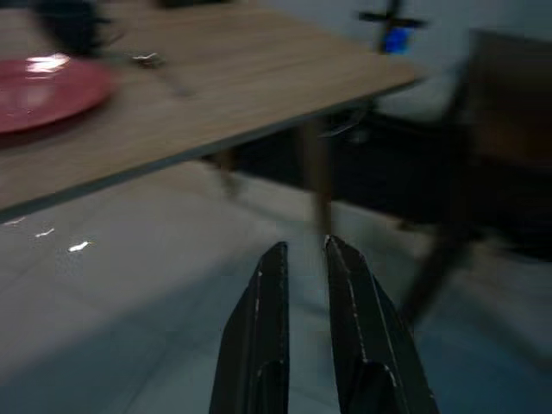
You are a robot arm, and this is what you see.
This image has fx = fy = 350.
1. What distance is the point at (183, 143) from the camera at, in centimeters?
I'd say 33.9 cm.
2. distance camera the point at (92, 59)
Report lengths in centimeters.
The camera is 46.1 cm from the point at (92, 59).
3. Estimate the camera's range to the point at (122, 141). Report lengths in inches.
Estimated at 13.2 in.
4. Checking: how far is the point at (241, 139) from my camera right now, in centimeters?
Its depth is about 36.3 cm.
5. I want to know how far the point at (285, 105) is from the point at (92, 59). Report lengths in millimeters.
268 mm
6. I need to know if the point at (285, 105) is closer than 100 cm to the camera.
yes
